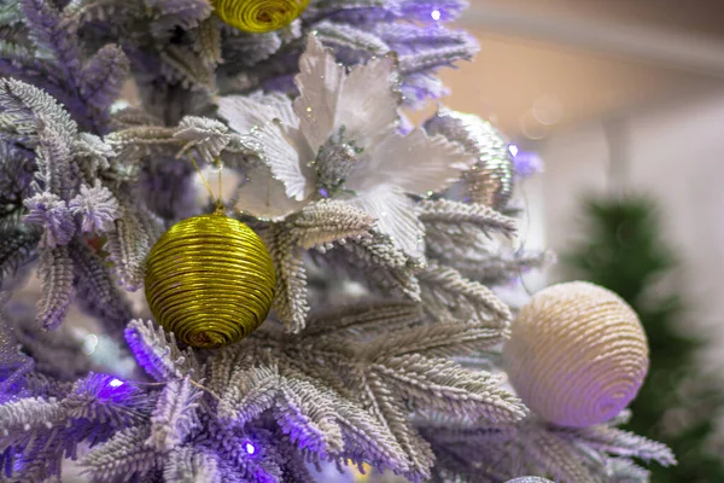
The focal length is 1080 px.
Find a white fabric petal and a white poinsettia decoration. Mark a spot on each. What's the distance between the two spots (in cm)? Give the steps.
White fabric petal: pixel (410, 163), depth ≈ 66.3 cm
White poinsettia decoration: pixel (342, 146), depth ≈ 63.9 cm
Gap in the image plane ≈ 4.3 cm
Depth gap = 66.3 - 63.9 = 2.4 cm
Straight-line distance = √(gap in the image plane² + depth gap²) = √(4.3² + 2.4²) = 4.9 cm
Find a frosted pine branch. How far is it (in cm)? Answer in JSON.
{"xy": [466, 216], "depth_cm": 66.0}
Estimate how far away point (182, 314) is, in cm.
57.8
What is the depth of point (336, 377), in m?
0.626
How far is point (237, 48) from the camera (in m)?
0.706
